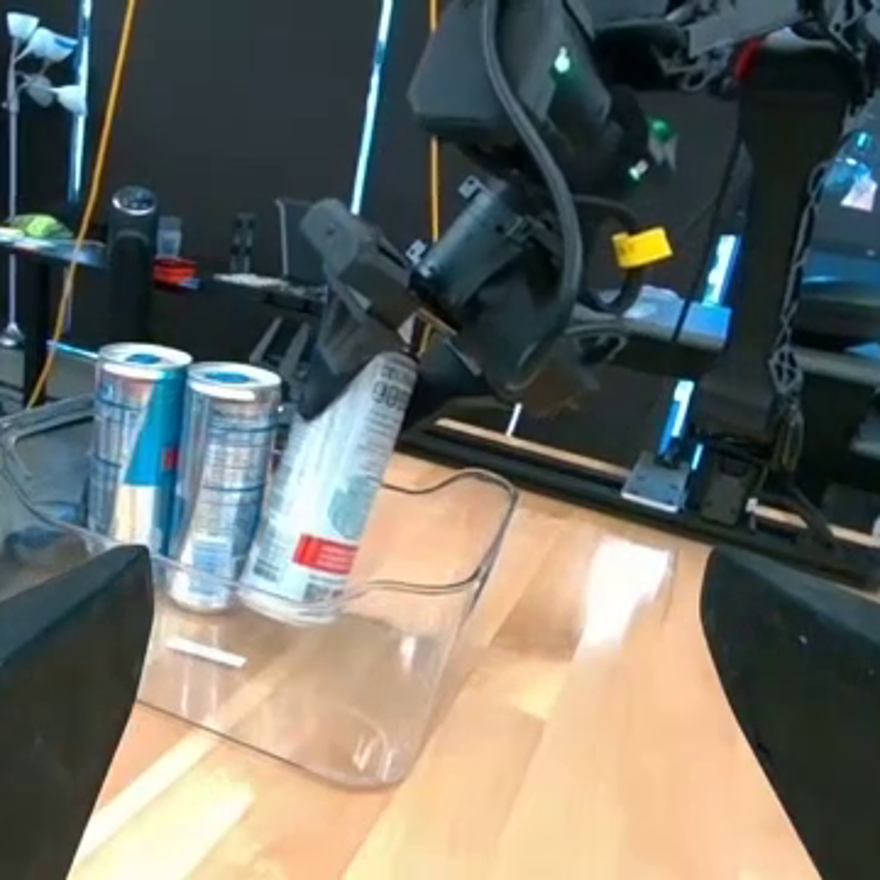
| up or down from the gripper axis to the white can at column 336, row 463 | Down |
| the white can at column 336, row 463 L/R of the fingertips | Left |
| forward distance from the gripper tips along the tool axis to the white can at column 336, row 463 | 233 millimetres |
